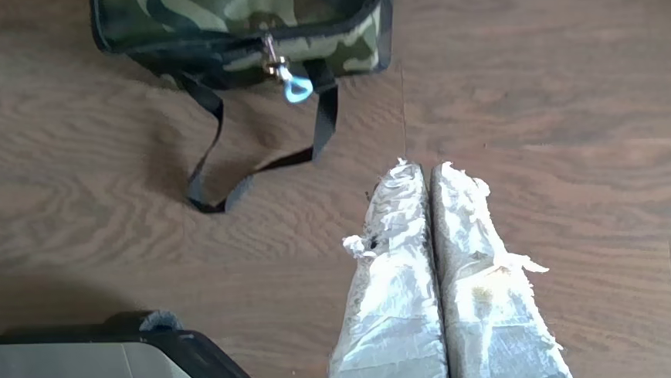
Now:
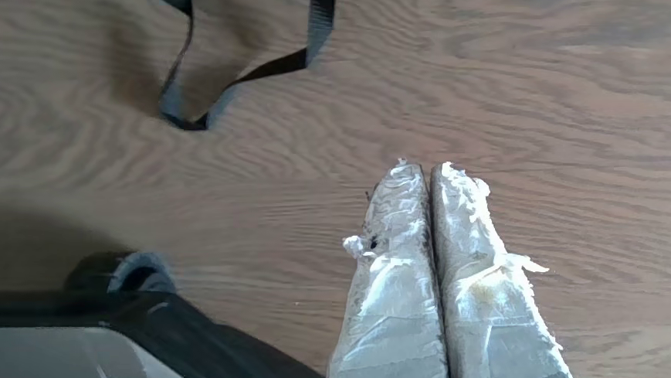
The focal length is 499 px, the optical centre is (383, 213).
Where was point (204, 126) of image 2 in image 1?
[222, 209]
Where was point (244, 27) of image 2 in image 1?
[262, 130]
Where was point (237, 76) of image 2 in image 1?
[253, 168]
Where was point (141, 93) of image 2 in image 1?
[171, 182]
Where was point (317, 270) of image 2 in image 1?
[314, 340]
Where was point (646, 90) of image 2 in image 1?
[596, 180]
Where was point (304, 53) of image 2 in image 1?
[310, 150]
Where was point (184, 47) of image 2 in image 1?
[211, 145]
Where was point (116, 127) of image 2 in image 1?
[146, 211]
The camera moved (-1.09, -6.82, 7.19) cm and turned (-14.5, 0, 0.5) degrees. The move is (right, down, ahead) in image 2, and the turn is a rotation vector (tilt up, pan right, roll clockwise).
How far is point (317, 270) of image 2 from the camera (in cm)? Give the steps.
Same point in image 1: (314, 340)
Lens distortion: small
With the camera's turn undone = (314, 340) rotated by (14.5, 0, -0.5) degrees = (317, 212)
Disparity in y = 212 - 270 = -58 px
Pixels from centre = 212 - 213 = -1 px
Depth = (focal length * move down - pixels from centre * move ahead) / disparity = (499 * (-6.82) - (-1) * 7.19) / (-58) = (-3403.18 - (-7.19)) / (-58) = -3395.99 / (-58) = 58.6 cm
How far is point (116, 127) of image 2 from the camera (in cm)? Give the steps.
Same point in image 1: (146, 211)
Lens distortion: small
With the camera's turn undone = (146, 211) rotated by (14.5, 0, -0.5) degrees = (138, 84)
Disparity in y = 84 - 127 = -43 px
Pixels from centre = 84 - 213 = -129 px
Depth = (focal length * move down - pixels from centre * move ahead) / disparity = (499 * (-6.82) - (-129) * 7.19) / (-43) = (-3403.18 - (-927.51)) / (-43) = -2475.67 / (-43) = 57.6 cm
